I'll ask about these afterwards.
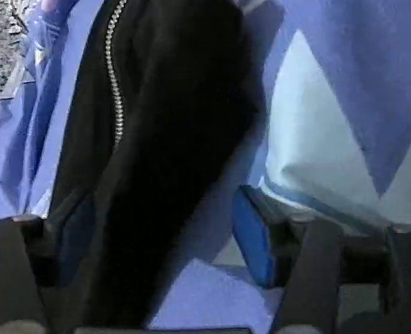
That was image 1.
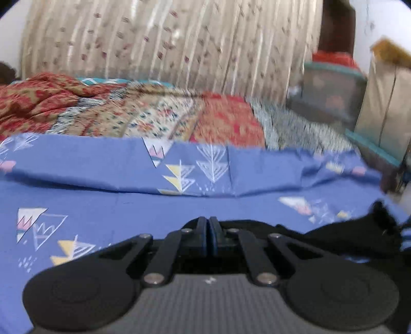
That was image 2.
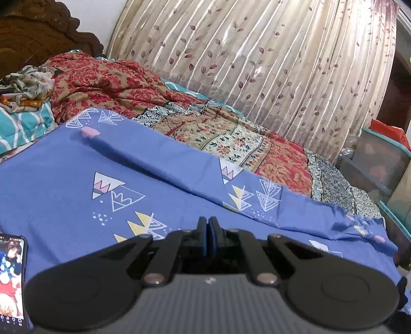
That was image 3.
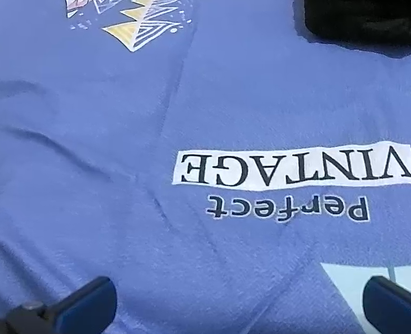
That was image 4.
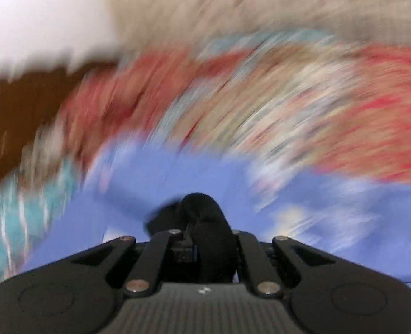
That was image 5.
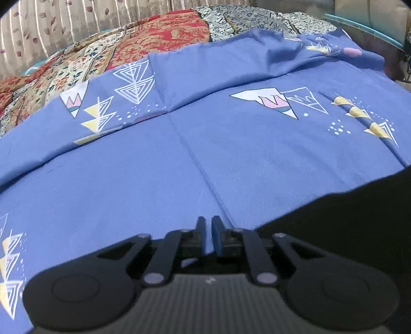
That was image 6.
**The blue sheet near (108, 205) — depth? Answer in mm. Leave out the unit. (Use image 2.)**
326

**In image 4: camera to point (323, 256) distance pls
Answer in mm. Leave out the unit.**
207

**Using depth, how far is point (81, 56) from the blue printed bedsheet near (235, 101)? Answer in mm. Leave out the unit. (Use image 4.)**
194

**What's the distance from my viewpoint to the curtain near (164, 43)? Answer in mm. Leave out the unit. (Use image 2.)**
924

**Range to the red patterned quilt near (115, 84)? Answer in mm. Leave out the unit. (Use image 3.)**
657

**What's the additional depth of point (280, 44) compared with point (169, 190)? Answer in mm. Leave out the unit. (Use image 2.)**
665

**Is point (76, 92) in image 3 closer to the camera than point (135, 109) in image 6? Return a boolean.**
false

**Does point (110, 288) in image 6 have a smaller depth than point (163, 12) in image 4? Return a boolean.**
true

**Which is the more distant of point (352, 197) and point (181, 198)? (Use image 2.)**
point (352, 197)

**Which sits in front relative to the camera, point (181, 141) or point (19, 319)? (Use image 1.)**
point (19, 319)

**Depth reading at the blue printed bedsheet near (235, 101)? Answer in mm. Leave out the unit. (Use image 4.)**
313

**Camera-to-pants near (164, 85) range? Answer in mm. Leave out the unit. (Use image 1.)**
147

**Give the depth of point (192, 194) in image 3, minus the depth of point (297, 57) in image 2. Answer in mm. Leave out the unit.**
-639

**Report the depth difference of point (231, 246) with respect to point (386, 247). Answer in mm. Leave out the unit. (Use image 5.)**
-111

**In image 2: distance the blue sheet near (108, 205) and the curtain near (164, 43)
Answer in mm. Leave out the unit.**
1050

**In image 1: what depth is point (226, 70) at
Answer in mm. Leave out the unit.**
154

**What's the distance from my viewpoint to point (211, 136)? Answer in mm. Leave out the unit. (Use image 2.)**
524

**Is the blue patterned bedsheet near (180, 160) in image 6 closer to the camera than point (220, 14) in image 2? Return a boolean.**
true

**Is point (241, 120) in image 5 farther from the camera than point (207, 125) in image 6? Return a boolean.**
true

